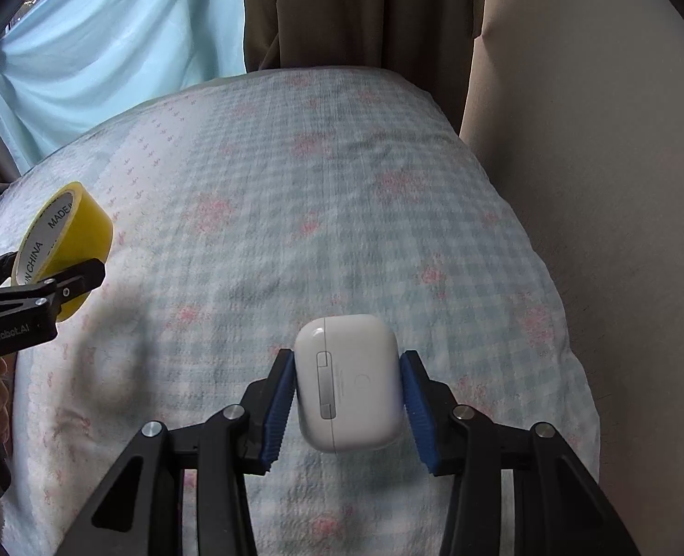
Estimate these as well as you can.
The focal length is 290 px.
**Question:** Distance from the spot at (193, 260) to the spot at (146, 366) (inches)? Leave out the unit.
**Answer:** 3.5

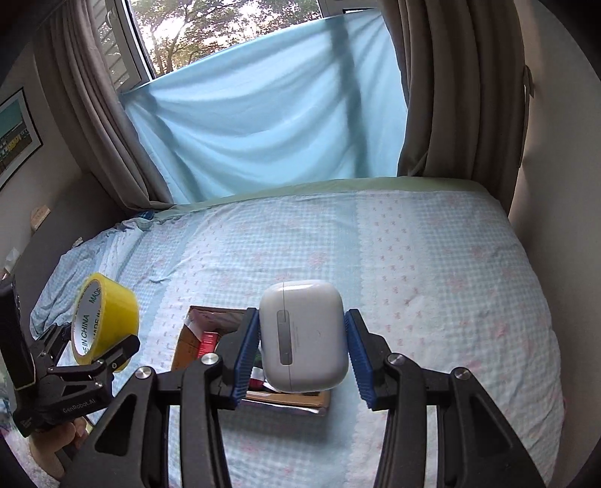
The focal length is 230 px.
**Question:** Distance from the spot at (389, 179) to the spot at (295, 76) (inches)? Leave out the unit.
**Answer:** 21.3

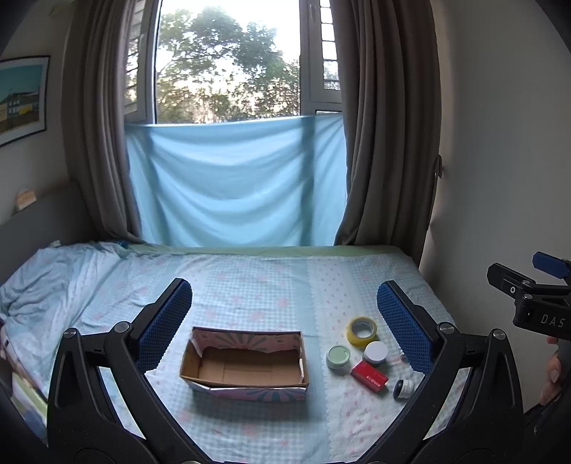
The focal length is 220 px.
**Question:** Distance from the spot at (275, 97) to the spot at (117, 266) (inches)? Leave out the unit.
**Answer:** 48.2

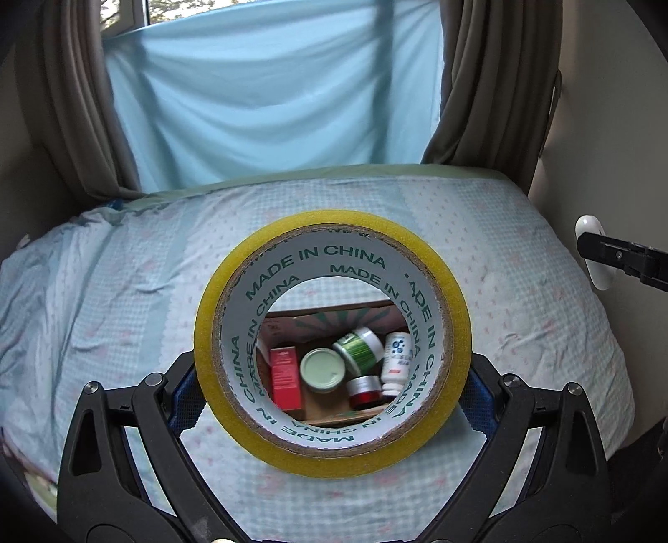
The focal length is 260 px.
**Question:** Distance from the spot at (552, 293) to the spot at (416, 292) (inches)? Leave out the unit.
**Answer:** 25.2

